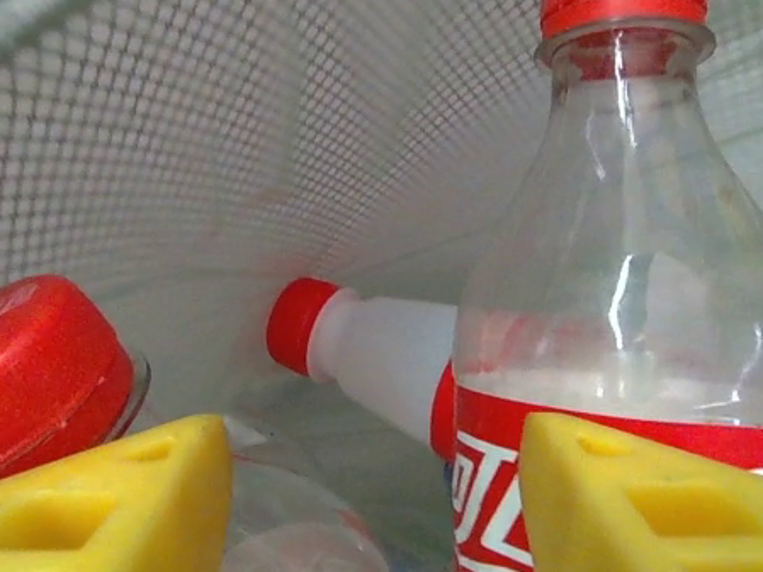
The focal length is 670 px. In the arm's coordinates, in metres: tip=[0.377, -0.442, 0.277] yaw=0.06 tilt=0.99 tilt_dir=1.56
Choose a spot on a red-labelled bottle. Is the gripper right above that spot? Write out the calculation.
Red-labelled bottle: at (643, 304)
Spot straight below the gripper: (374, 449)
Offset right in the image ≈ 0.041 m
Offset up in the image ≈ 0.021 m
Image right, in the arm's axes = (cos(yaw), sin(yaw)) = (cos(0.06), sin(0.06)) = (0.998, 0.060)
Image up, in the arm's axes = (-sin(yaw), cos(yaw)) = (-0.060, 0.998)
Move = offset right · image right + offset up · image up = 0.041 · (0.998, 0.060) + 0.021 · (-0.060, 0.998) = (0.040, 0.023) m
Target = tip + move = (0.377, -0.442) + (0.040, 0.023) = (0.417, -0.419) m
Length of the move = √(0.040² + 0.023²) = 0.046 m
Lined up (within 0.02 m)? 0.046 ≥ 0.02, so no
